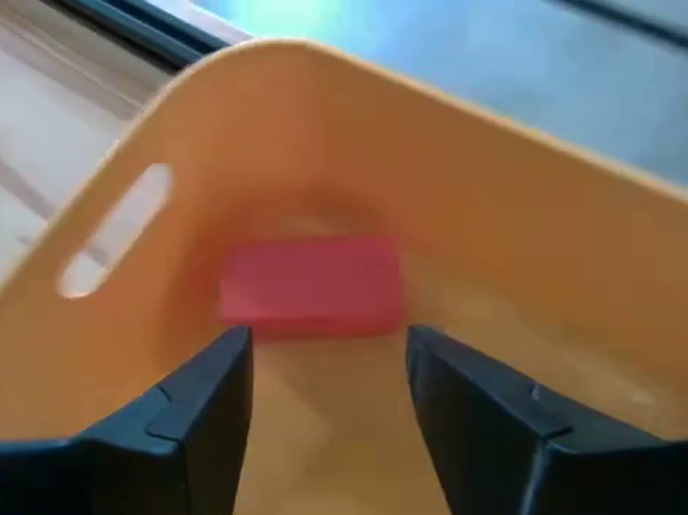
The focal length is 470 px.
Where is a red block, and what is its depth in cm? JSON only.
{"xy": [312, 285], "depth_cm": 15.6}
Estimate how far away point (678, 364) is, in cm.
14.6
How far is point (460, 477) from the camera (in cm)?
8.0
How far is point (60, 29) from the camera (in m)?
0.257
